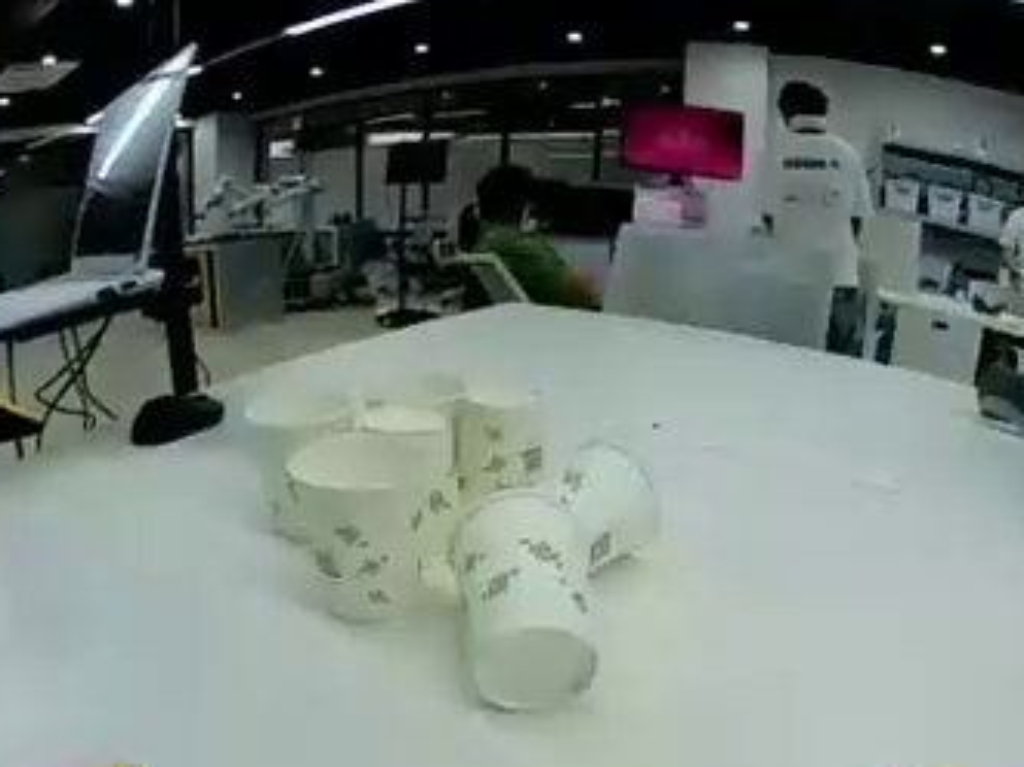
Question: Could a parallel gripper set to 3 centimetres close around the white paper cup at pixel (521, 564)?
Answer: nope

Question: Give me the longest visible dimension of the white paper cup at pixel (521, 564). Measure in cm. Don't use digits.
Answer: ten centimetres

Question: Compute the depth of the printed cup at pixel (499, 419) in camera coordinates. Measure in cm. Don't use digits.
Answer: forty-one centimetres

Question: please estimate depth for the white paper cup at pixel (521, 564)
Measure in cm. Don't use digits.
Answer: twenty-eight centimetres

